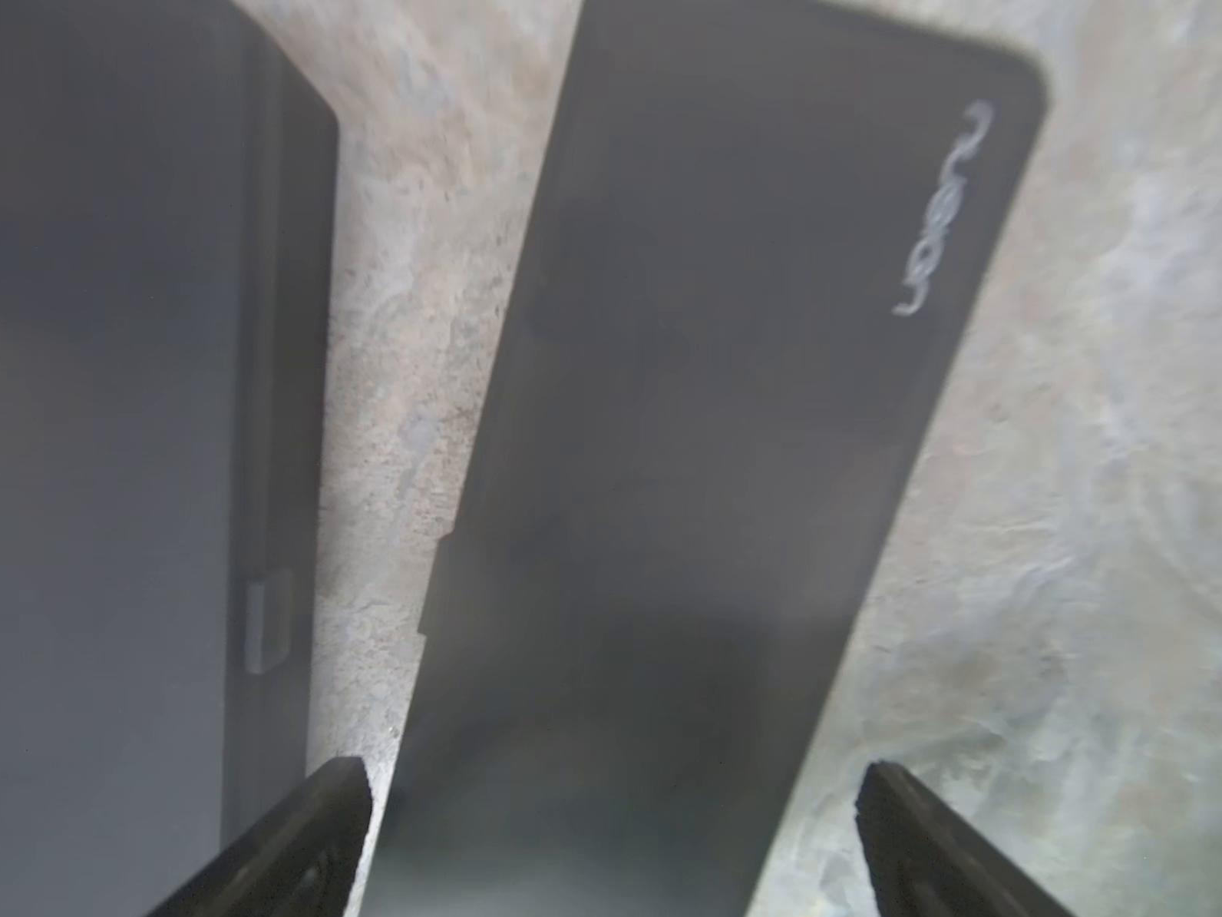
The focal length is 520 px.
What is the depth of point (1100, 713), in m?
0.109
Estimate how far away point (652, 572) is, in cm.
11.1
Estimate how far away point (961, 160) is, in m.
0.098
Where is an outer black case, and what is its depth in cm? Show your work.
Pixel: (722, 362)
Edges: (479, 432), (883, 540)
Size in the image = sqrt((883 - 479)^2 + (540 - 432)^2) = 418 px
Real size ≈ 8.7 cm
Distance from the camera = focal length * real size / size in the image = 520 * 8.7 / 418 = 10.8 cm
